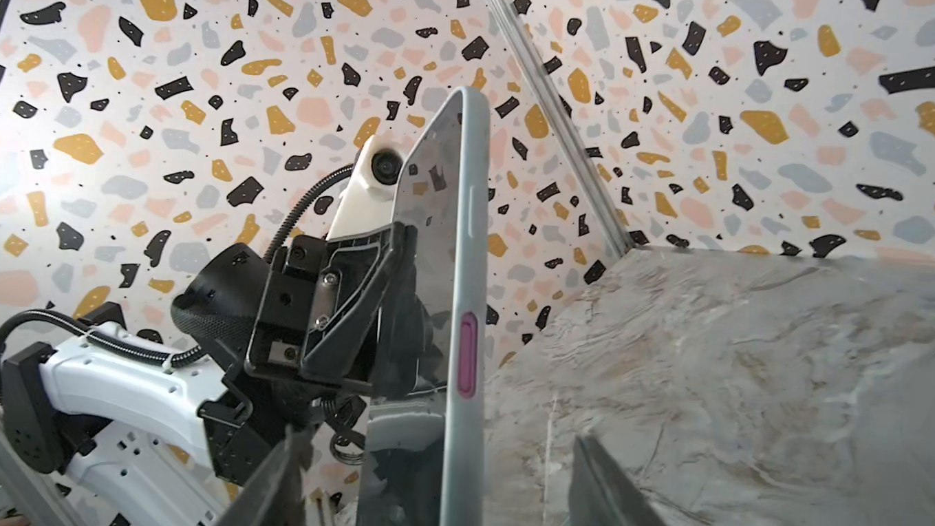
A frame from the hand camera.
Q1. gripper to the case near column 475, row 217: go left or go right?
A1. Right

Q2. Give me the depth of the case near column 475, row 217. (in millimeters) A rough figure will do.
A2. ~145 mm

